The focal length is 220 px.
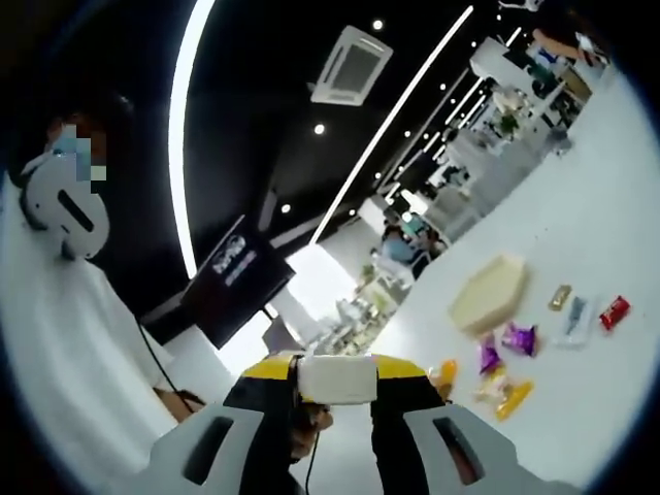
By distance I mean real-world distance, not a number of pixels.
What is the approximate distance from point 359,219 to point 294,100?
186.08 inches

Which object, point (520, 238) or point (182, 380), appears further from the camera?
point (182, 380)

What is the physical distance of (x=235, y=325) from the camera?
35.48 inches

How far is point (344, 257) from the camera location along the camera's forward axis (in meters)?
5.961

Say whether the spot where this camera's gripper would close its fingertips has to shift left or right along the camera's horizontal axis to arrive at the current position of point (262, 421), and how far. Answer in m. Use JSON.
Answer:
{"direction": "left", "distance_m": 0.033}

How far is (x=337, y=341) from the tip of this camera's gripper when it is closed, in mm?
3519

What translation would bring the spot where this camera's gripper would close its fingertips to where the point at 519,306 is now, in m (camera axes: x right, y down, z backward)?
(0.303, 0.032, -0.136)

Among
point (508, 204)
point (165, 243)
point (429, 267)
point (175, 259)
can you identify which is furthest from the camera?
point (175, 259)

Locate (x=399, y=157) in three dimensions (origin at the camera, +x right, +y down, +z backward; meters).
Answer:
(1.761, -2.646, -5.289)

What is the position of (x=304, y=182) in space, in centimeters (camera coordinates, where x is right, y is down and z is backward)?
(-53.0, -131.6, -374.4)

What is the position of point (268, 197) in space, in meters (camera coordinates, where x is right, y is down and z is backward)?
(-1.088, -0.960, -3.425)

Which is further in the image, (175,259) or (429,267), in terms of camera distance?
(175,259)

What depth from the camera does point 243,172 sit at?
2571mm

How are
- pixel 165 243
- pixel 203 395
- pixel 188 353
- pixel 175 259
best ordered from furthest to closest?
pixel 188 353
pixel 203 395
pixel 175 259
pixel 165 243

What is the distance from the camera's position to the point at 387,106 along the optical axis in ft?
10.471

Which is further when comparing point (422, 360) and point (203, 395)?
point (203, 395)

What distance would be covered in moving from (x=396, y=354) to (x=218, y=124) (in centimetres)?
236.4

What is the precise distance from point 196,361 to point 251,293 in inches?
154.11

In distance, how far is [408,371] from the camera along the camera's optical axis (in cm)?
8.1

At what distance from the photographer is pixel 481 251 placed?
631mm

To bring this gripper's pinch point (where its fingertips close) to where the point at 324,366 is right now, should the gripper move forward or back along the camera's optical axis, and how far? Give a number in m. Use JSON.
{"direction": "back", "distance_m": 0.043}

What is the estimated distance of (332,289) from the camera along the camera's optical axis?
5.538 m

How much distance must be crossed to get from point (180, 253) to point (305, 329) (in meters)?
3.097

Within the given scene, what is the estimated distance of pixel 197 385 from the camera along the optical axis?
302.9cm

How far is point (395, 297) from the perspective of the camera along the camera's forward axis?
3942 mm

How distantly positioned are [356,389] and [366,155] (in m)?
4.517

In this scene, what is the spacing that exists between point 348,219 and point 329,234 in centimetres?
72.2
